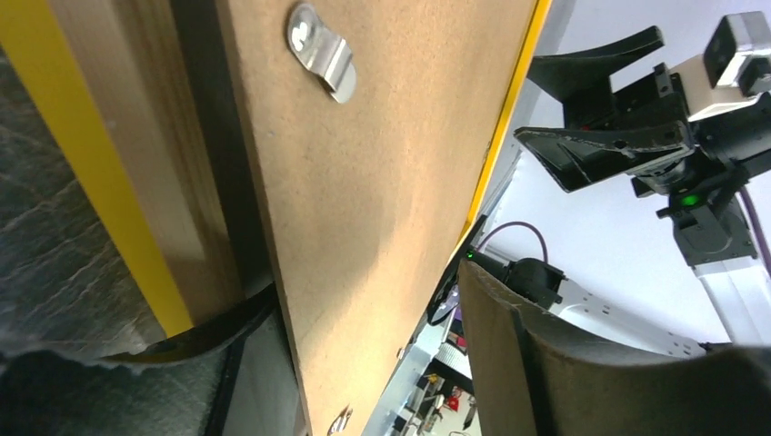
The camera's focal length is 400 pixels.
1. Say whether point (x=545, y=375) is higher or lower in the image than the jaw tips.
Lower.
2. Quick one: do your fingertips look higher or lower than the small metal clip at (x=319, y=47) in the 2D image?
Lower.
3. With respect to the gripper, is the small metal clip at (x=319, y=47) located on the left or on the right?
Left.
